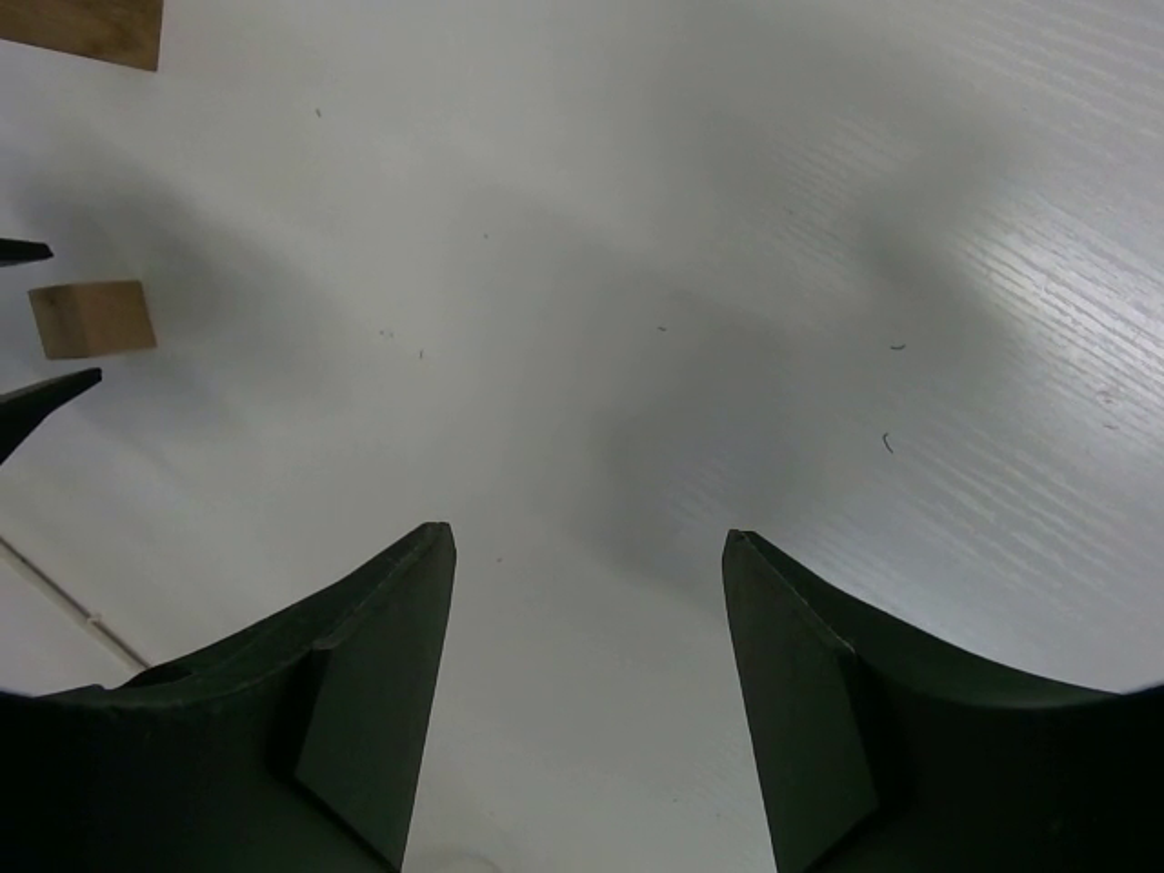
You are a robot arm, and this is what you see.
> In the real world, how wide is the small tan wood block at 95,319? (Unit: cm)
Around 2.8 centimetres.
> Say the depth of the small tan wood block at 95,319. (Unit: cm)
Around 28.9 centimetres.
